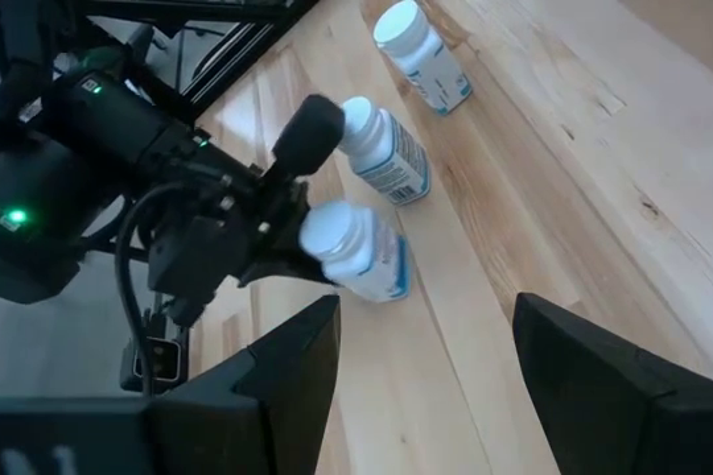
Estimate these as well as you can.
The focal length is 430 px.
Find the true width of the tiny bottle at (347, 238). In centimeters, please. 5.2 centimeters
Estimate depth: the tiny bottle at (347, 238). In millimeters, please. 269 millimeters
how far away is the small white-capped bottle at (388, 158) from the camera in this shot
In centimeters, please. 30.7 centimeters
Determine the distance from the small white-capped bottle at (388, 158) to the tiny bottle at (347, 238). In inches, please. 2.9 inches
